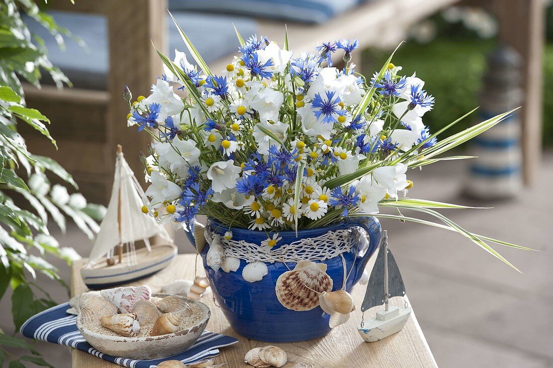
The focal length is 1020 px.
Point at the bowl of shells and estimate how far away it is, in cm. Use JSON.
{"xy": [142, 323], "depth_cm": 123.8}
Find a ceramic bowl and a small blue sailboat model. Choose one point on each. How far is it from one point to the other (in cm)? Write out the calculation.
Ceramic bowl: pixel (149, 341), depth ≈ 119.3 cm
Small blue sailboat model: pixel (381, 295), depth ≈ 129.8 cm
Offset across the image ≈ 28.7 cm
Depth offset = 129.8 - 119.3 = 10.5 cm
Total distance = sqrt(offset across the image^2 + depth offset^2) = sqrt(28.7^2 + 10.5^2) = 30.6 cm
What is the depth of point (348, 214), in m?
1.203
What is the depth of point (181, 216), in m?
1.178
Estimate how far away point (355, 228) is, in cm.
124.2
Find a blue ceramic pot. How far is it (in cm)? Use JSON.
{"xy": [261, 294], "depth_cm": 122.6}
